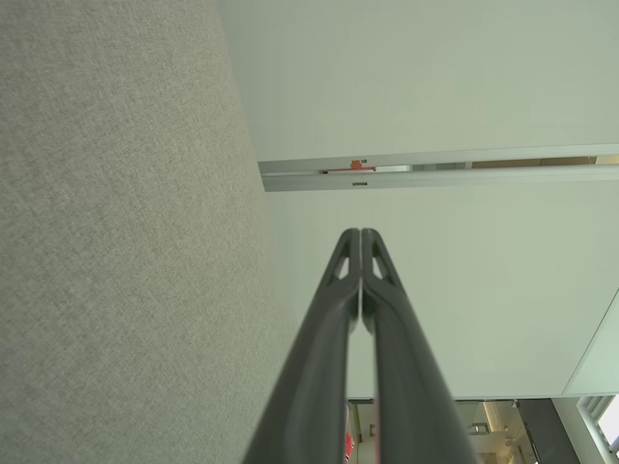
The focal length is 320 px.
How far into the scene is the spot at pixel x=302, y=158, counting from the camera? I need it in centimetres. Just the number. 73.6
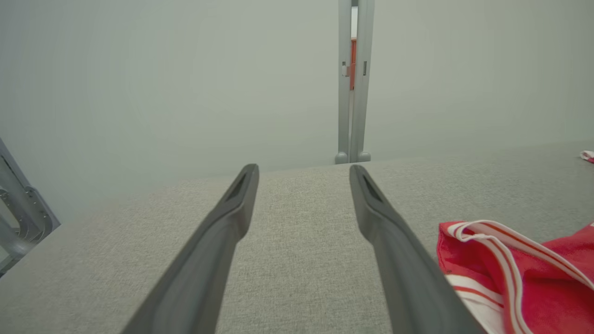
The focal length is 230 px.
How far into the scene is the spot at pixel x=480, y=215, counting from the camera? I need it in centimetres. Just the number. 24.6
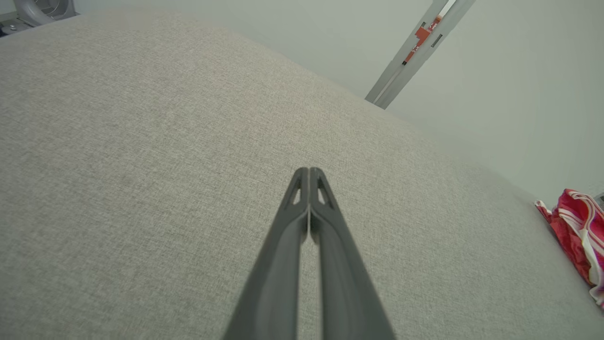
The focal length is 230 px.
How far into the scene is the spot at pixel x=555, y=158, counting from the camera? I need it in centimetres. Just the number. 75.0
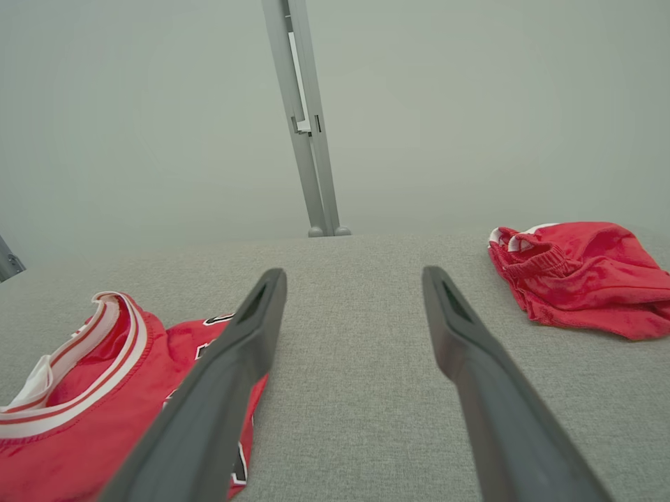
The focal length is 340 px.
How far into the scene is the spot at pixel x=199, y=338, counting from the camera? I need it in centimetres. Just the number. 31.5
